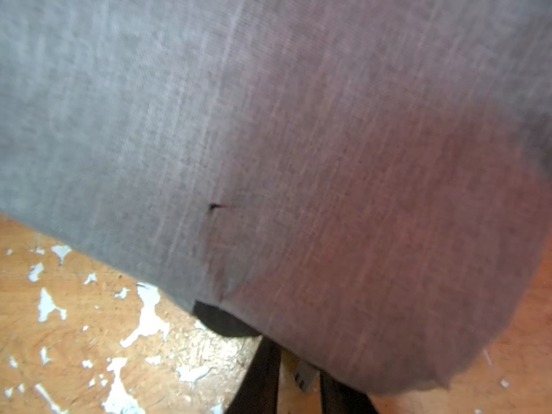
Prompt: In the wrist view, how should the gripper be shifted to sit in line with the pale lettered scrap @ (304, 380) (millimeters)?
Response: Translate 0 millimeters right and 15 millimeters down.

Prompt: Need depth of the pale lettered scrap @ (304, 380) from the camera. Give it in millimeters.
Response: About 96 millimeters.

